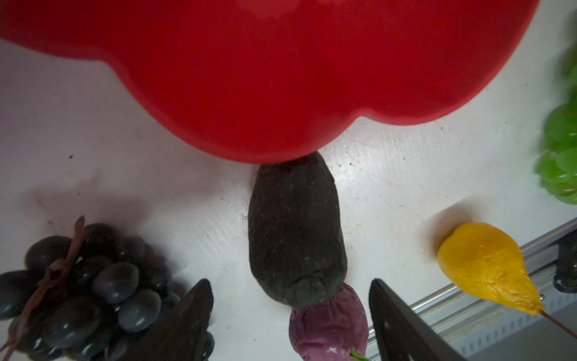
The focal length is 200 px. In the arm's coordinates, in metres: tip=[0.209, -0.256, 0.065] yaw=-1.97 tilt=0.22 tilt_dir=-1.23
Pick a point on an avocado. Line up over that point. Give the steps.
Avocado: pixel (294, 232)
Going straight down, the gripper lands at: (286, 284)
Offset right in the image ≈ 0.004 m
Offset up in the image ≈ 0.026 m
Image right, in the arm's axes = (cos(yaw), sin(yaw)) = (cos(-1.97), sin(-1.97)) = (-0.389, -0.921)
Image up, in the arm's axes = (-sin(yaw), cos(yaw)) = (0.921, -0.389)
Move = offset right × image right + offset up × image up = 0.004 × (-0.389, -0.921) + 0.026 × (0.921, -0.389) = (0.022, -0.014) m
Target = tip + move = (0.209, -0.256) + (0.022, -0.014) = (0.231, -0.270) m
Distance to move = √(0.022² + (-0.014)²) = 0.026 m
Lined up to begin with (within 0.02 m)? 0.026 ≥ 0.02, so no
